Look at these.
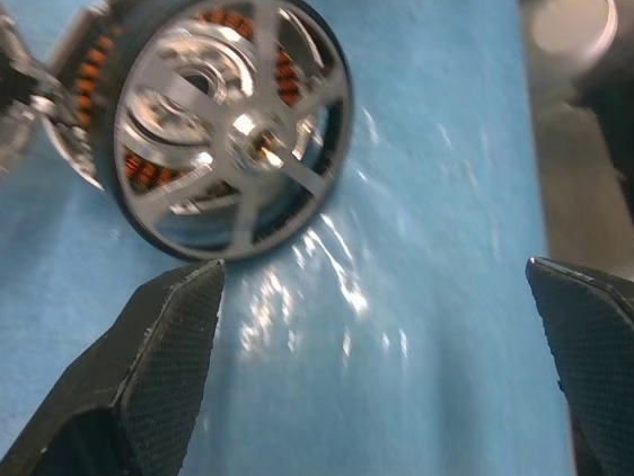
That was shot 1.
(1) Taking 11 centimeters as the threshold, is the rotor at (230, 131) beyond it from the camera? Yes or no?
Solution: yes
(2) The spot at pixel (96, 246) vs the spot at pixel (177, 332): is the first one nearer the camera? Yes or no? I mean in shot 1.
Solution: no
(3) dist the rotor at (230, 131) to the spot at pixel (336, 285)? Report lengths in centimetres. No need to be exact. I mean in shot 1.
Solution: 7 centimeters
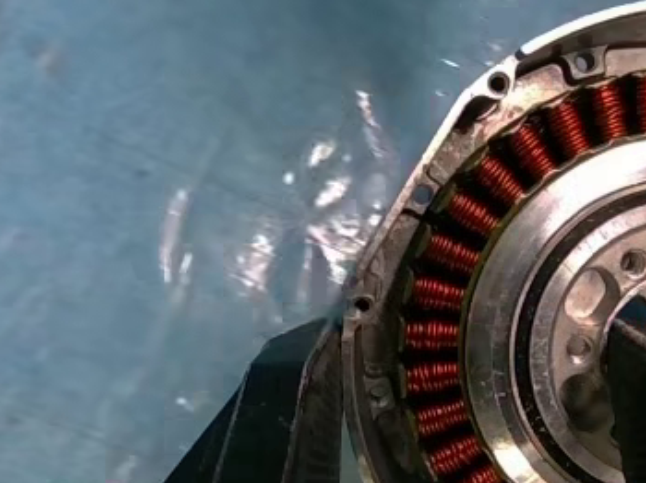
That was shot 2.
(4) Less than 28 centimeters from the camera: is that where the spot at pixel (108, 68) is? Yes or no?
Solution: yes
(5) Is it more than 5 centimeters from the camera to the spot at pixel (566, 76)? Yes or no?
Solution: yes
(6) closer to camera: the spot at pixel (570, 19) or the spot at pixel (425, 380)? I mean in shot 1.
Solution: the spot at pixel (425, 380)
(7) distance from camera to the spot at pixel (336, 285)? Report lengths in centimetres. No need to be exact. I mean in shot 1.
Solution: 16 centimeters
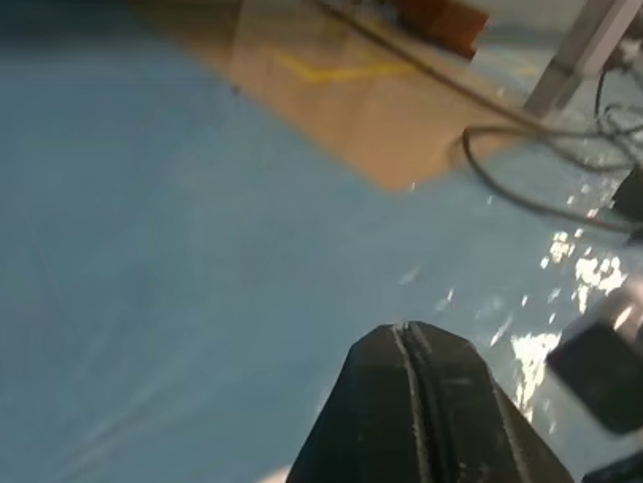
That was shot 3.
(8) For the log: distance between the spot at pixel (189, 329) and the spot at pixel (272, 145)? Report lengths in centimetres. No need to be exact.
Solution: 19 centimeters
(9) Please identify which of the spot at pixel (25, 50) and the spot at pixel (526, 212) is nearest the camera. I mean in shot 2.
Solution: the spot at pixel (526, 212)
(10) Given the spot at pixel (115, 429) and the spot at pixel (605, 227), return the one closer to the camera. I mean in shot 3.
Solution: the spot at pixel (115, 429)
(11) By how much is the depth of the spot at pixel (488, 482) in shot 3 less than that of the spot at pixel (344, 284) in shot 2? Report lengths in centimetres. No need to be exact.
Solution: 7 centimeters
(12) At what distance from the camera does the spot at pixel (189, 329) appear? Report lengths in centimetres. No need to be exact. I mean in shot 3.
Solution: 25 centimeters
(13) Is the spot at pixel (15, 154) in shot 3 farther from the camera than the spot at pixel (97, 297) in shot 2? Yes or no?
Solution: yes
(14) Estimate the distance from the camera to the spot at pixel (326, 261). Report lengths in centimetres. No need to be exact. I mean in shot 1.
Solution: 16 centimeters
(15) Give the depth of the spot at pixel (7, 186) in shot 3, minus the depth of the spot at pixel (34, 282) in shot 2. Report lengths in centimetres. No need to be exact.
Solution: 16 centimeters
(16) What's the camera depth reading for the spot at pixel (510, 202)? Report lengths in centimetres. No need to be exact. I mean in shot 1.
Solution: 18 centimeters
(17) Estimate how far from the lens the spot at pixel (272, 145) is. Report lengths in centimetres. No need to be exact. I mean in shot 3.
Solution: 42 centimeters
